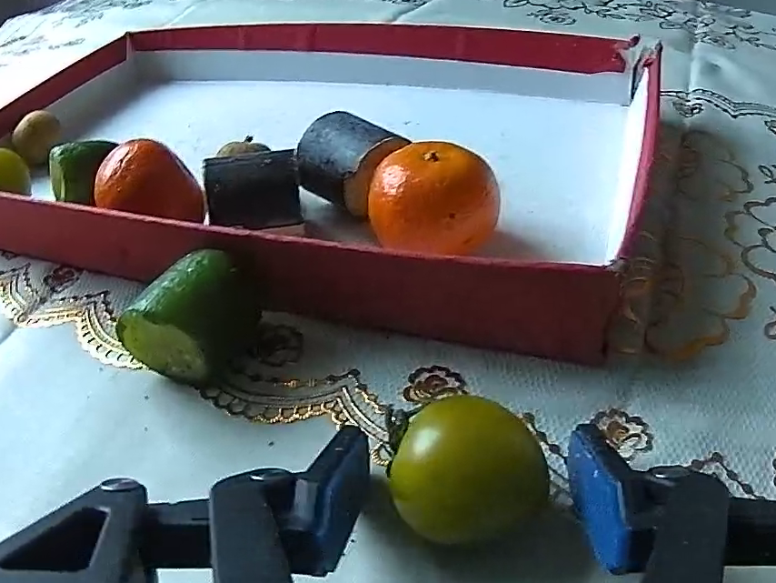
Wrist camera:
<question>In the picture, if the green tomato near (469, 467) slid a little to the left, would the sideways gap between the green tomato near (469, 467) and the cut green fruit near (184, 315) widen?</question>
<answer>no</answer>
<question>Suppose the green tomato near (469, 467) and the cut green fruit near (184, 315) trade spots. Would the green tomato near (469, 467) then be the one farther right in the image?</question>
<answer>no</answer>
